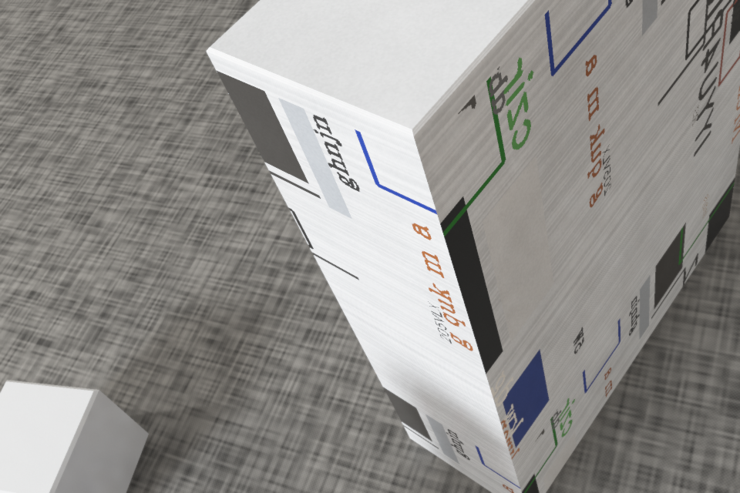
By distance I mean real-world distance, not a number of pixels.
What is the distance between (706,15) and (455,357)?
0.125 metres

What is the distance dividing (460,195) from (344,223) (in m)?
0.042

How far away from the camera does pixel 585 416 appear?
318 millimetres

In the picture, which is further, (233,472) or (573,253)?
(233,472)

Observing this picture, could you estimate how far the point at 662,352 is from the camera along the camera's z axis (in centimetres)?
34.0

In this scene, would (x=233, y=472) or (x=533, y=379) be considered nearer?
(x=533, y=379)

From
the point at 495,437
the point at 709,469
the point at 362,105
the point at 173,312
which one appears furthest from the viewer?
the point at 173,312

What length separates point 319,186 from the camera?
0.197 metres

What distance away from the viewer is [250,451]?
36.1 centimetres

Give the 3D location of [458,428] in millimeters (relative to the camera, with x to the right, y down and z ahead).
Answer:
(30, 63, 283)

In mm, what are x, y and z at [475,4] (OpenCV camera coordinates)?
(21, -49, 166)

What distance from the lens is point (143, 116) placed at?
0.518 m

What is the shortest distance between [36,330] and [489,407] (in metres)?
0.286

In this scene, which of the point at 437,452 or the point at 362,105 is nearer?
the point at 362,105

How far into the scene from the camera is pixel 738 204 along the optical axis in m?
0.373

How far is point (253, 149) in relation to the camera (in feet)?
1.558

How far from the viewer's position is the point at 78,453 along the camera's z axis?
1.089 ft

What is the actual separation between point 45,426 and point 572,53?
0.262 meters

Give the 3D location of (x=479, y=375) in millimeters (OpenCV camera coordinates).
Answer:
(30, 35, 226)

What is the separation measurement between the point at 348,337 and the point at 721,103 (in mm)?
187

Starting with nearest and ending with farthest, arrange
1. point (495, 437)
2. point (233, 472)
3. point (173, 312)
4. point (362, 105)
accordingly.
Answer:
point (362, 105) → point (495, 437) → point (233, 472) → point (173, 312)

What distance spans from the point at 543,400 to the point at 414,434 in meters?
0.080

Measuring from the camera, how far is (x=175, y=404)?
38.6 centimetres
